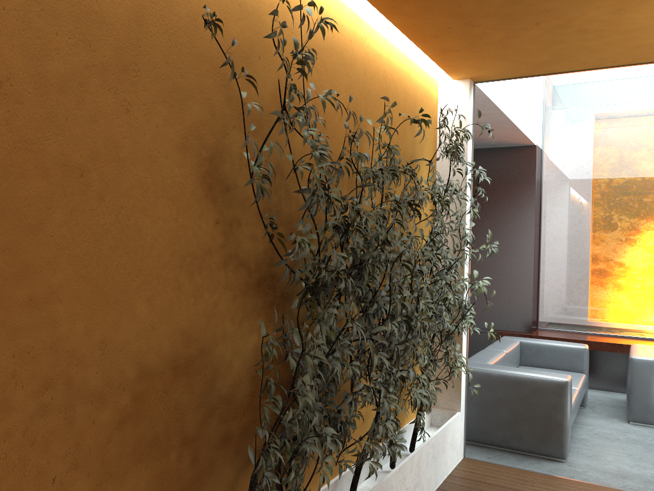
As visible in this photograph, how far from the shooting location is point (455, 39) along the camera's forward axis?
11.8 ft

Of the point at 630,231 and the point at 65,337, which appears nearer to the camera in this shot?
the point at 65,337

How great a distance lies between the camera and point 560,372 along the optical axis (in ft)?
19.6

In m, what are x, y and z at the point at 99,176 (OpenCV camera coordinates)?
(-0.69, -0.21, 1.72)

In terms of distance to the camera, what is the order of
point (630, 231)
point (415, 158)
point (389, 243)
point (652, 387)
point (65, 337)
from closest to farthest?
1. point (65, 337)
2. point (389, 243)
3. point (415, 158)
4. point (652, 387)
5. point (630, 231)

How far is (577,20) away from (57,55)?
2.84m

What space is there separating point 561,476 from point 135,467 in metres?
3.48

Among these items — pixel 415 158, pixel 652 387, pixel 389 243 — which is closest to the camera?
pixel 389 243

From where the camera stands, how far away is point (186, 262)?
2062 mm

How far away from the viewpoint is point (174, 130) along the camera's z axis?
1.99 metres

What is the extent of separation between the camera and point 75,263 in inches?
65.2

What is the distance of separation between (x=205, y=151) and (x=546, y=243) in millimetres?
6422

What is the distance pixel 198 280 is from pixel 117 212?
1.47 ft

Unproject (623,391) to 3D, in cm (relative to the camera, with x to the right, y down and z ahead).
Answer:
(351, 173, 671)

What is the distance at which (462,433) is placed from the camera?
447 centimetres

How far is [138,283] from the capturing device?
1864 mm

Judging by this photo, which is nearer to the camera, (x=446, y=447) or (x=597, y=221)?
(x=446, y=447)

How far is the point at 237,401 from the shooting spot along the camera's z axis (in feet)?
7.70

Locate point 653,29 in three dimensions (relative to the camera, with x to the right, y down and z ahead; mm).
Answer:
(1924, -1273, 3335)

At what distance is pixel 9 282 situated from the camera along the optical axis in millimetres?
1484

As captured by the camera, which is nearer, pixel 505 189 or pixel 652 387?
pixel 652 387

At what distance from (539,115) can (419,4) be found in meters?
4.87

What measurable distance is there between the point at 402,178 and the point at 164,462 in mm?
2518
